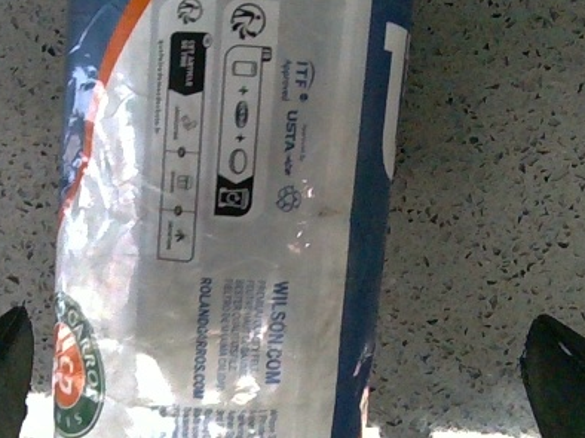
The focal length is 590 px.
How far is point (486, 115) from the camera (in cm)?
15.3
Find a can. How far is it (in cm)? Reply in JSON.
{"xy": [242, 3], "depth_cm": 9.1}
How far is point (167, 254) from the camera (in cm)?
9.8
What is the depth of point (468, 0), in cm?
15.0
